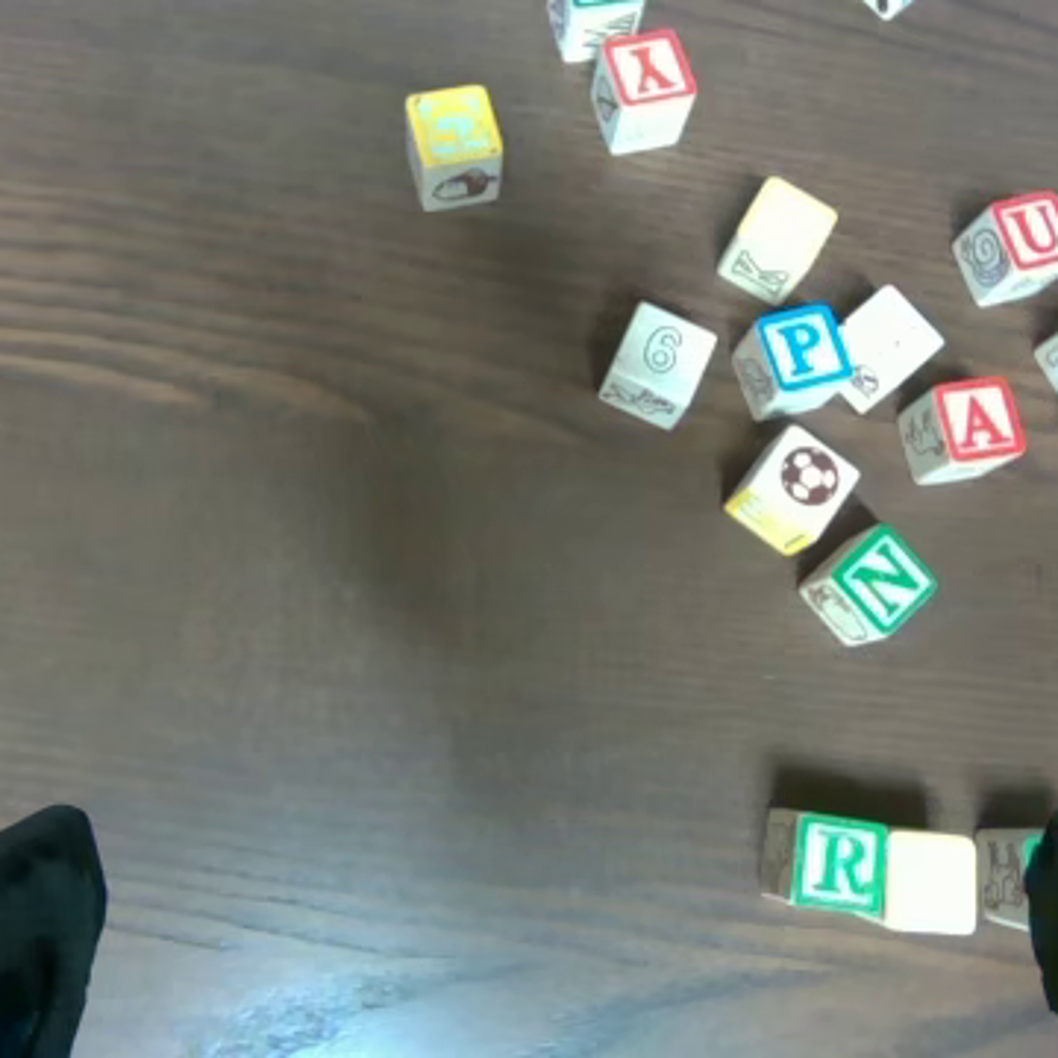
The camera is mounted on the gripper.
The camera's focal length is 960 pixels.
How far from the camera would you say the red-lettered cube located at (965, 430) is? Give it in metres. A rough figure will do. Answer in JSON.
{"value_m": 0.34}
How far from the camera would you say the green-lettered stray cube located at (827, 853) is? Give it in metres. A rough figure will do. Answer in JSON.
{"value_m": 0.30}
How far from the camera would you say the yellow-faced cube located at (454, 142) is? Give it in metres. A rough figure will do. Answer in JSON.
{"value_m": 0.34}
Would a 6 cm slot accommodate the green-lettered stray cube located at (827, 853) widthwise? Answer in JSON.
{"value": true}
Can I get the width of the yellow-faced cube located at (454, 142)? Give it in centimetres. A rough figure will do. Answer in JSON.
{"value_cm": 3}
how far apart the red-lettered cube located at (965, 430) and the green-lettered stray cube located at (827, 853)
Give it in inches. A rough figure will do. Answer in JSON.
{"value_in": 6}
